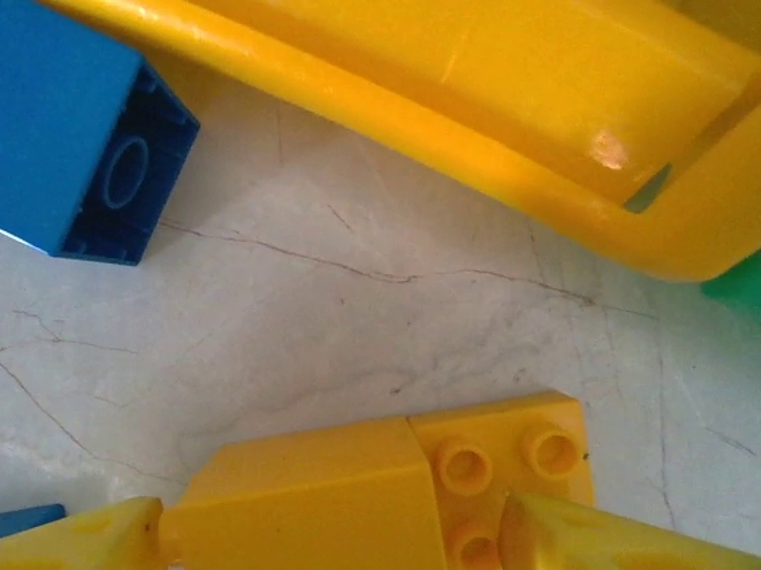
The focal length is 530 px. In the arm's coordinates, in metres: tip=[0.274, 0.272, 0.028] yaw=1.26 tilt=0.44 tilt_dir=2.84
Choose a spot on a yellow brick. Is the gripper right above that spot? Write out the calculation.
Yellow brick: at (304, 538)
Where the gripper would land: (332, 523)
Error right in the picture: about -0.004 m
Error up in the picture: about 0.005 m (as if seen from straight overhead; perspective puts the point's pixel below the landing spot)
Picture right, in the arm's axes = (cos(yaw), sin(yaw)) = (cos(1.26), sin(1.26)) = (0.306, 0.952)
Picture up, in the arm's axes = (-sin(yaw), cos(yaw)) = (-0.952, 0.306)
Move = error right * picture right + error up * picture up = -0.004 * (0.306, 0.952) + 0.005 * (-0.952, 0.306) = (-0.006, -0.002) m
New position = tip + move = (0.274, 0.272) + (-0.006, -0.002) = (0.268, 0.270) m
Length of the move = sqrt((-0.006)^2 + (-0.002)^2) = 0.006 m
Lined up (within 0.02 m)? 0.006 < 0.02, so yes
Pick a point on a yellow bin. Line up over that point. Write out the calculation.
Yellow bin: at (438, 81)
Where the gripper would land: (332, 523)
Error right in the picture: about 0.015 m
Error up in the picture: about 0.066 m
Picture right, in the arm's axes = (cos(yaw), sin(yaw)) = (cos(1.26), sin(1.26)) = (0.306, 0.952)
Picture up, in the arm's axes = (-sin(yaw), cos(yaw)) = (-0.952, 0.306)
Move = error right * picture right + error up * picture up = 0.015 * (0.306, 0.952) + 0.066 * (-0.952, 0.306) = (-0.058, 0.034) m
New position = tip + move = (0.274, 0.272) + (-0.058, 0.034) = (0.216, 0.306) m
Length of the move = sqrt((-0.058)^2 + 0.034^2) = 0.067 m
Lined up before the move (within 0.02 m)? 0.067 >= 0.02, so no
